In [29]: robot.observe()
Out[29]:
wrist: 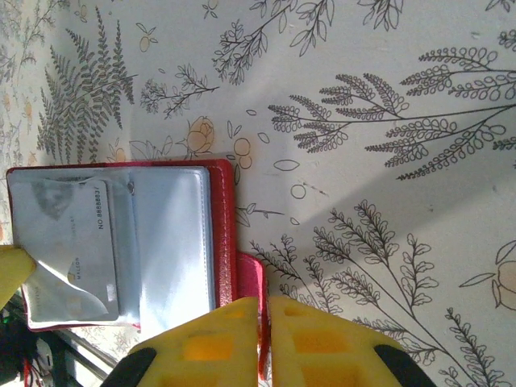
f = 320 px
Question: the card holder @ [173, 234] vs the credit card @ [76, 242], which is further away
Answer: the credit card

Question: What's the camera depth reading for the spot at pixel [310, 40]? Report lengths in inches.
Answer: 4.3 in

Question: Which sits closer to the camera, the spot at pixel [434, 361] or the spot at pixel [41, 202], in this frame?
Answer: the spot at pixel [434, 361]

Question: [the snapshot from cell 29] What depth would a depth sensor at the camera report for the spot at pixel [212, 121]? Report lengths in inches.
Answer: 5.6 in

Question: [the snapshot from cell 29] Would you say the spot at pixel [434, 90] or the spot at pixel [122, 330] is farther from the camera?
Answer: the spot at pixel [122, 330]

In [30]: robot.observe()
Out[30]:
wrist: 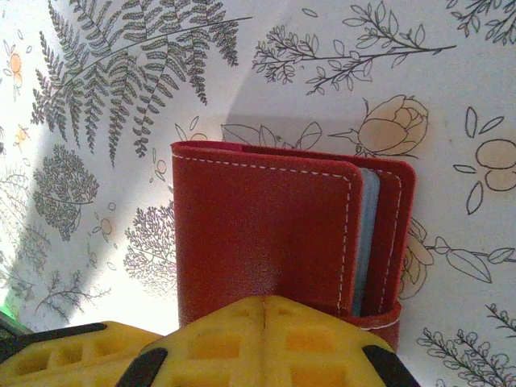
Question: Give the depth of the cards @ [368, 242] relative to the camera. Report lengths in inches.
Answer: 3.5 in

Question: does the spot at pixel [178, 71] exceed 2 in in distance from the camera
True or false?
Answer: true

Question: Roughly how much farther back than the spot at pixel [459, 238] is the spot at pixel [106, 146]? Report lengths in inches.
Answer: 2.9 in

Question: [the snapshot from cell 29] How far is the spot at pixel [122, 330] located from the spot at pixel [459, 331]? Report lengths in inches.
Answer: 8.0 in

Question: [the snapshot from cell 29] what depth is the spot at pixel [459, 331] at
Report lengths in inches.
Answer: 3.6 in

